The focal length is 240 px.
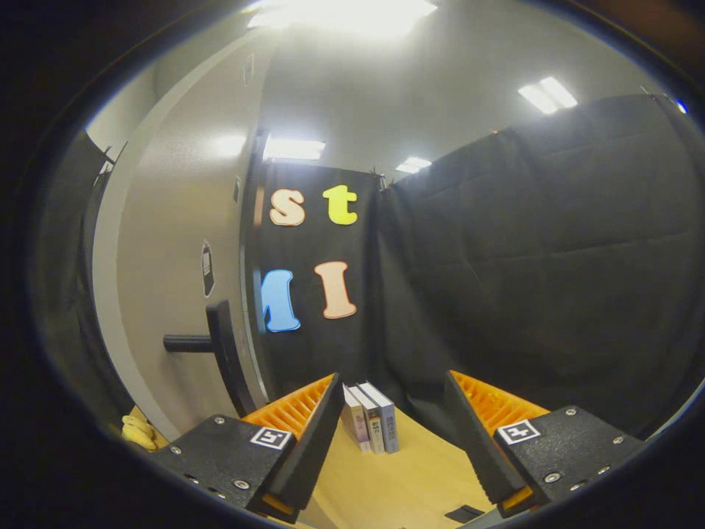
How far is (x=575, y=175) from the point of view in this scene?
1.342 feet

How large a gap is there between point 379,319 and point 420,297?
0.280m

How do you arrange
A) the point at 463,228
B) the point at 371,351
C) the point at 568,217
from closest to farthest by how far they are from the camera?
1. the point at 568,217
2. the point at 463,228
3. the point at 371,351

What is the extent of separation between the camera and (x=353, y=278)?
1.186m

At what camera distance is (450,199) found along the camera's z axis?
88.4 cm

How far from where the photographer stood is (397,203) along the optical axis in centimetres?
120.9

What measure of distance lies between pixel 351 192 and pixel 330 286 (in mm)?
620

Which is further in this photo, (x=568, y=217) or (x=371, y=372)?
(x=371, y=372)

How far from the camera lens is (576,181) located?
0.409 metres

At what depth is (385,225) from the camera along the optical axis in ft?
4.132

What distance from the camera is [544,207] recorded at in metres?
0.512

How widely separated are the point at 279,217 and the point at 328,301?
0.527 metres

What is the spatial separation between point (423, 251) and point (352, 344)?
23.74 inches

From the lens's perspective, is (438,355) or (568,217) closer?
(568,217)

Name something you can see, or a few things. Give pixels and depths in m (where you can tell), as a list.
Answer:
- black handle (213,344)
- tall grey cabinet door (175,258)
- light wooden tabletop (396,485)
- black cloth wall (551,279): 0.492 m

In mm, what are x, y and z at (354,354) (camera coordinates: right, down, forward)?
(-4, 497, 1094)

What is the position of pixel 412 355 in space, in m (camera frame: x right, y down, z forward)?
(0.262, 0.483, 1.006)

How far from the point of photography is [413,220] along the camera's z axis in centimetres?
110.1
